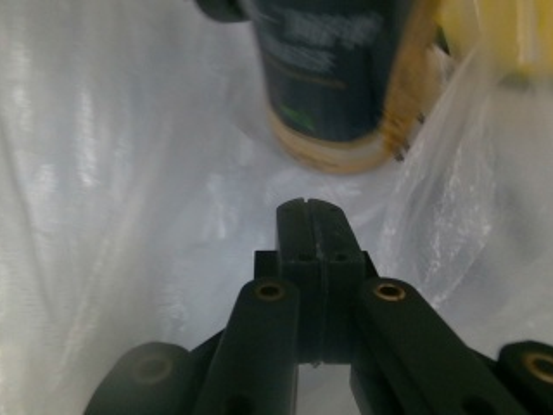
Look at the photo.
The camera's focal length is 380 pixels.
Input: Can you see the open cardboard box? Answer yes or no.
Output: No
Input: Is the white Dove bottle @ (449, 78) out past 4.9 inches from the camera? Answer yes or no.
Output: I can't tell, because I don't see any white Dove bottle.
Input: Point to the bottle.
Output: (330, 78)
